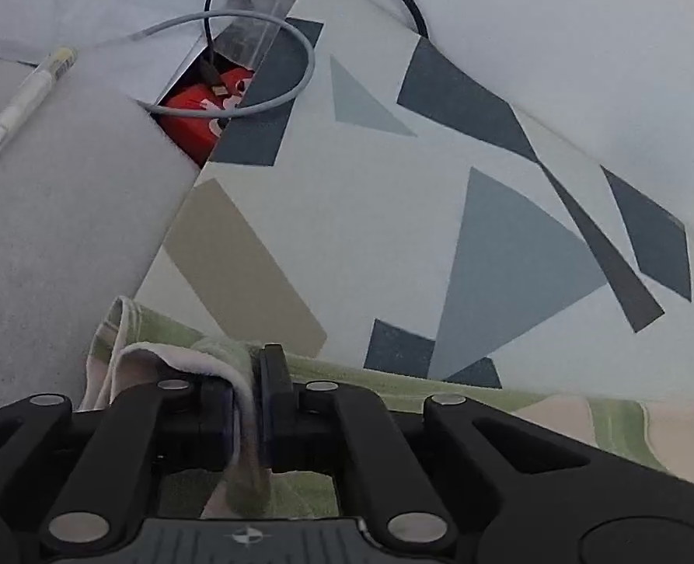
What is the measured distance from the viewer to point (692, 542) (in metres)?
0.057

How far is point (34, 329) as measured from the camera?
0.462 ft

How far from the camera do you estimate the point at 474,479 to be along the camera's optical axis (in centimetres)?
7.8

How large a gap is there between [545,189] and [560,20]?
0.418ft

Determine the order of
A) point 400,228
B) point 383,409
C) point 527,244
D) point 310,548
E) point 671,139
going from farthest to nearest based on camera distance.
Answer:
point 671,139 > point 527,244 > point 400,228 > point 383,409 > point 310,548

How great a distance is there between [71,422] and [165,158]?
15.1 centimetres

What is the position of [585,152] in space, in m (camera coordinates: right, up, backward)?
(0.198, 0.099, -0.438)

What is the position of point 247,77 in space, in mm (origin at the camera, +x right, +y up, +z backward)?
(-53, 112, -301)

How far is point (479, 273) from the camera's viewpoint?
275 mm

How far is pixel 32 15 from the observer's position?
0.793 ft

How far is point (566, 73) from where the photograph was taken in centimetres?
39.3

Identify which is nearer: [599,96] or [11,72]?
[11,72]

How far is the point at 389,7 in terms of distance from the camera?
1.210 feet

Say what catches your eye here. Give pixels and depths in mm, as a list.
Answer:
- garment (632, 423): 236 mm

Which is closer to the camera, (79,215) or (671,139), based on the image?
(79,215)

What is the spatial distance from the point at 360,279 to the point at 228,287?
62 mm

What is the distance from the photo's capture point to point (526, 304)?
0.275 meters

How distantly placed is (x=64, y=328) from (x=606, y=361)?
0.249 m
